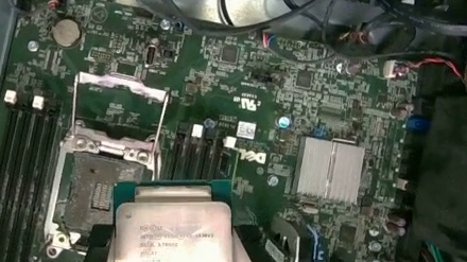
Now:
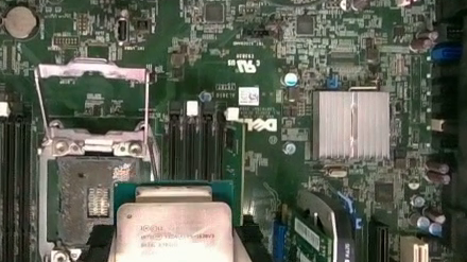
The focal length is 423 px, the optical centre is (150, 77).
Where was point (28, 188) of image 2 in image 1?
[45, 173]
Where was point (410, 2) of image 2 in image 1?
[395, 76]
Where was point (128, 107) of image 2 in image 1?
[143, 121]
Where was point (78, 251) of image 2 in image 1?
[77, 236]
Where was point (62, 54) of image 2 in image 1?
[95, 65]
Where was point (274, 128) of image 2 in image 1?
[262, 161]
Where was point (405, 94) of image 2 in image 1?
[379, 153]
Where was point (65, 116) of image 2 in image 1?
[88, 118]
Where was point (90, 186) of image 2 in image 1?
[98, 181]
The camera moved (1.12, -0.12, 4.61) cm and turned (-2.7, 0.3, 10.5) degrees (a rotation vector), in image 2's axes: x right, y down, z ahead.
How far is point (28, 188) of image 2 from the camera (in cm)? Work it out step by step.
Match in image 1: (45, 173)
Lens distortion: small
Corrected for the turn = (45, 173) rotated by (2.7, -0.3, -10.5) degrees = (61, 170)
Parallax in x = 61 - 28 = 33 px
Pixels from centre = 61 - 150 = -89 px
Depth = (focal length · move right - pixels from centre · move ahead) / parallax = (423 · 1.12 - (-89) · 4.61) / 33 = (473.76 - (-410.29)) / 33 = 884.05 / 33 = 26.8 cm
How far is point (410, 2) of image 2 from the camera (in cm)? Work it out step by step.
Match in image 1: (395, 76)
Lens distortion: small
Corrected for the turn = (395, 76) rotated by (2.7, -0.3, -10.5) degrees = (387, 12)
Parallax in x = 387 - 410 = -23 px
Pixels from centre = 387 - 150 = 237 px
Depth = (focal length · move right - pixels from centre · move ahead) / parallax = (423 · 1.12 - 237 · 4.61) / (-23) = (473.76 - 1092.57) / (-23) = -618.81 / (-23) = 26.9 cm
